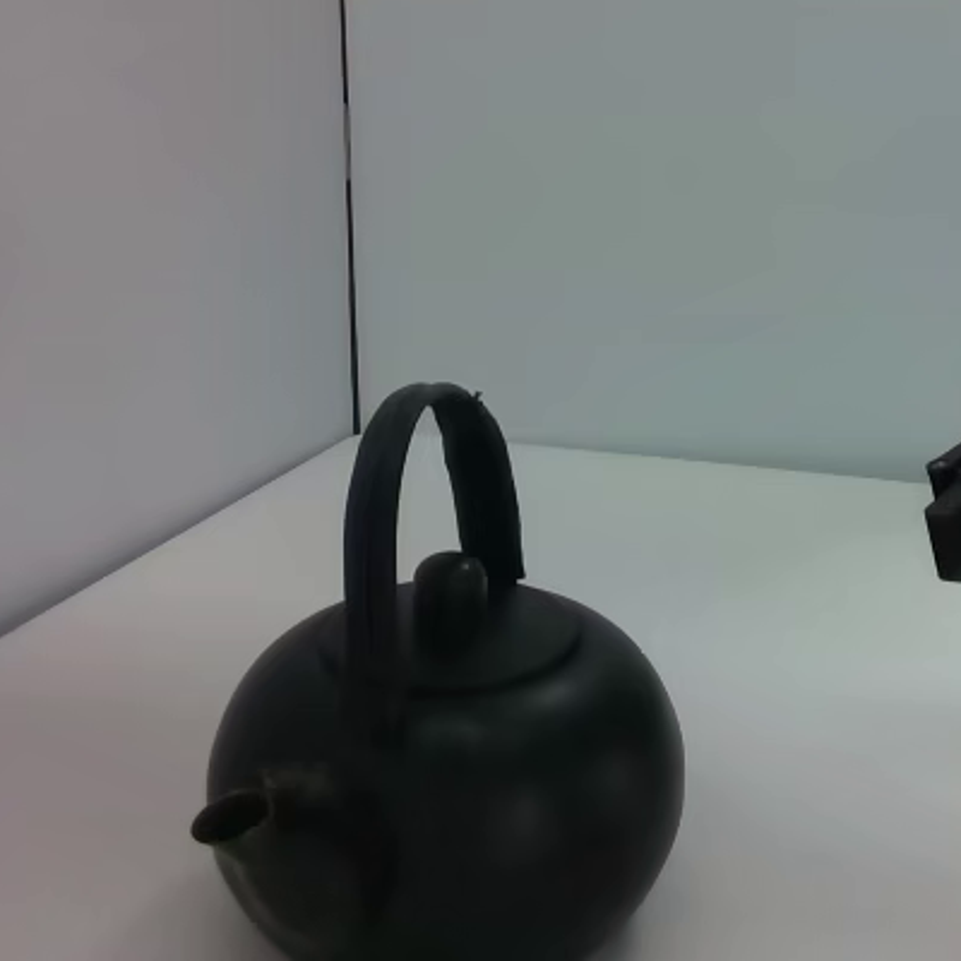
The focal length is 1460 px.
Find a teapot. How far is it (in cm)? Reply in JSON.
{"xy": [445, 762], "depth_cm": 36.7}
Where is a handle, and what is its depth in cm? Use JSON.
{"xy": [479, 467], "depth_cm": 43.1}
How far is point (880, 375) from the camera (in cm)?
82.2
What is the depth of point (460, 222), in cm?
86.1
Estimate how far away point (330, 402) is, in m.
0.88
